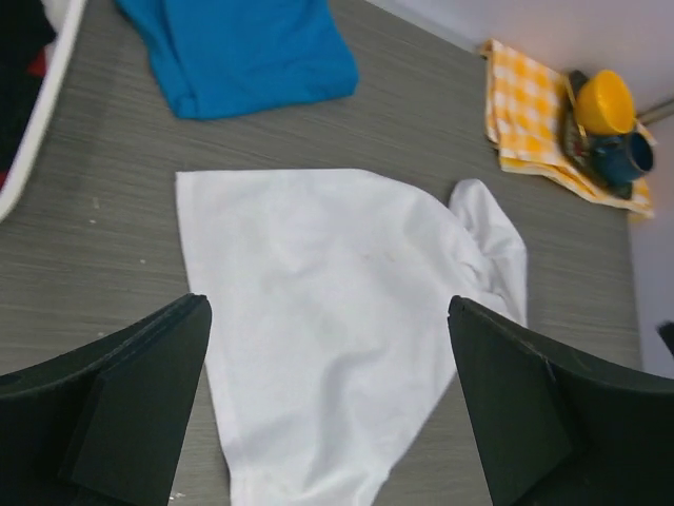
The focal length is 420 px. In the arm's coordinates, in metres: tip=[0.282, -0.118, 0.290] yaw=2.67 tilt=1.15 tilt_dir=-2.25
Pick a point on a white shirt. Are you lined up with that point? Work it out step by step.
White shirt: at (317, 254)
Where the gripper would land if lowered straight down: (206, 332)
Error right in the image ≈ 0.115 m
Error up in the image ≈ 0.089 m
Image right, in the arm's axes = (cos(yaw), sin(yaw)) = (cos(2.67), sin(2.67)) = (-0.891, 0.454)
Image up, in the arm's axes = (-sin(yaw), cos(yaw)) = (-0.454, -0.891)
Move = error right · image right + error up · image up = 0.115 · (-0.891, 0.454) + 0.089 · (-0.454, -0.891) = (-0.143, -0.027) m
Goal = tip + move = (0.282, -0.118) + (-0.143, -0.027) = (0.139, -0.145) m
Length of the move = √((-0.143)² + (-0.027)²) = 0.146 m
Lined up (within 0.02 m)? 0.146 ≥ 0.02, so no
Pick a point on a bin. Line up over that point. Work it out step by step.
Bin: at (41, 120)
Where the gripper would land if lowered straight down: (206, 332)
Error right in the image ≈ -0.138 m
Error up in the image ≈ 0.146 m
Image right, in the arm's axes = (cos(yaw), sin(yaw)) = (cos(2.67), sin(2.67)) = (-0.891, 0.454)
Image up, in the arm's axes = (-sin(yaw), cos(yaw)) = (-0.454, -0.891)
Move = error right · image right + error up · image up = -0.138 · (-0.891, 0.454) + 0.146 · (-0.454, -0.891) = (0.057, -0.193) m
Goal = tip + move = (0.282, -0.118) + (0.057, -0.193) = (0.339, -0.311) m
Length of the move = √(0.057² + (-0.193)²) = 0.201 m
Lined up before moving (within 0.02 m)? 0.201 ≥ 0.02, so no
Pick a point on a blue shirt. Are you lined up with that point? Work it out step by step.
Blue shirt: at (243, 54)
Where the gripper would land if lowered straight down: (206, 332)
Error right in the image ≈ 0.013 m
Error up in the image ≈ 0.291 m
Image right, in the arm's axes = (cos(yaw), sin(yaw)) = (cos(2.67), sin(2.67)) = (-0.891, 0.454)
Image up, in the arm's axes = (-sin(yaw), cos(yaw)) = (-0.454, -0.891)
Move = error right · image right + error up · image up = 0.013 · (-0.891, 0.454) + 0.291 · (-0.454, -0.891) = (-0.144, -0.253) m
Goal = tip + move = (0.282, -0.118) + (-0.144, -0.253) = (0.138, -0.371) m
Length of the move = √((-0.144)² + (-0.253)²) = 0.291 m
Lined up (within 0.02 m)? 0.291 ≥ 0.02, so no
